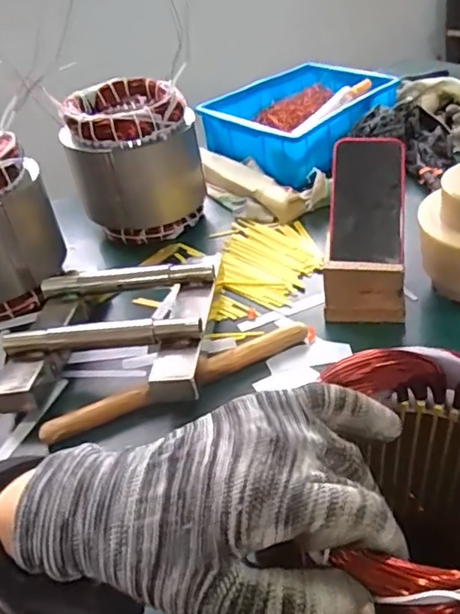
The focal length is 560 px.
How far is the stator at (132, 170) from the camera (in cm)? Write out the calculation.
Edges: (132, 77), (132, 244)
True size ≈ 21.2 cm
Size in pixels = 244 - 77 = 167 px
Distance = focal length × true size / size in pixels = 560 × 21.2 / 167 = 71.1 cm
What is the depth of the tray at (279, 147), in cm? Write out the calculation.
Edges: (213, 151), (398, 78)
True size ≈ 31.7 cm
Size in pixels = √((398 - 213)² + (151 - 78)²) = 199 px
Distance = focal length × true size / size in pixels = 560 × 31.7 / 199 = 89.2 cm
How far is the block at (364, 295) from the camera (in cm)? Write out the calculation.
Edges: (324, 292), (403, 292)
True size ≈ 7.9 cm
Size in pixels = 403 - 324 = 79 px
Distance = focal length × true size / size in pixels = 560 × 7.9 / 79 = 56.0 cm
